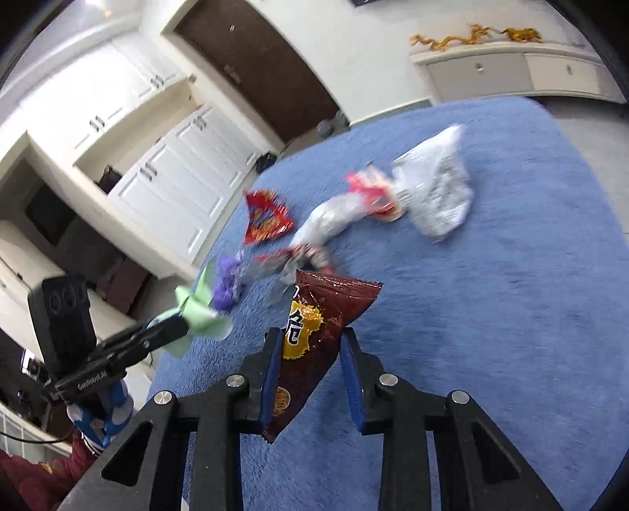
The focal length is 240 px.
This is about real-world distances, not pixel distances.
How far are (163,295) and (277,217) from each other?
225.2 cm

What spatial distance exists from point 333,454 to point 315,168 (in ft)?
1.233

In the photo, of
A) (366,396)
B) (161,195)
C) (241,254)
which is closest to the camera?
(366,396)

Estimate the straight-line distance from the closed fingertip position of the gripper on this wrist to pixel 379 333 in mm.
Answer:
54

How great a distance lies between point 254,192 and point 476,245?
0.863ft

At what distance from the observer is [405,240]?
0.187 m

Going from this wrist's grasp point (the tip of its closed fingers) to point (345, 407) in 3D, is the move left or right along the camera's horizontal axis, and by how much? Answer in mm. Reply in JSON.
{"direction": "right", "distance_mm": 22}

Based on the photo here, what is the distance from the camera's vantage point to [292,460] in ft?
0.446

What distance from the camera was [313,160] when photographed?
1.286ft

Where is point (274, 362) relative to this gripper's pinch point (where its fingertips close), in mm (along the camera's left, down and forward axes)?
(16, 0, -36)

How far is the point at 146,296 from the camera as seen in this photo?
8.299 feet

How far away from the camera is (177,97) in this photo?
1668 millimetres

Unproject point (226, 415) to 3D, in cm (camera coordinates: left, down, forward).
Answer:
(2.6, 4.3, 6.1)

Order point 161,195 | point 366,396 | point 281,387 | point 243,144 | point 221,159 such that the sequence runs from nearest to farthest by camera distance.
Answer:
point 366,396
point 281,387
point 161,195
point 221,159
point 243,144

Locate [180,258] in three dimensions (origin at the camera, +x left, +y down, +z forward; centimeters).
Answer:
(96.4, -10.5, 160.0)

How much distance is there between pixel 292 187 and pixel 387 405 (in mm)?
361

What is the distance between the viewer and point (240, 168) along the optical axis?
6.869 feet

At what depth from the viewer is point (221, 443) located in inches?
1.95

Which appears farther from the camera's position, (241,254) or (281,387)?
(241,254)

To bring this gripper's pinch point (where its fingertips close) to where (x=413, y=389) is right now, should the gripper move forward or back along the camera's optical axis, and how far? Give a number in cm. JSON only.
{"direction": "back", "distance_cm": 5.8}

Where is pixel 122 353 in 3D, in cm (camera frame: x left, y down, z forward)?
(14.6, 6.2, 13.7)

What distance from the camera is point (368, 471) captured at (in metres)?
0.105

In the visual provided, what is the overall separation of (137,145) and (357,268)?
7.365 ft

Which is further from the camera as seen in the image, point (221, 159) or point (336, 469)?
point (221, 159)

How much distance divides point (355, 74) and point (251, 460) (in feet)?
5.666

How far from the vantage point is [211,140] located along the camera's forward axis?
1.816m

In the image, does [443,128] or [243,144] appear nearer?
[443,128]
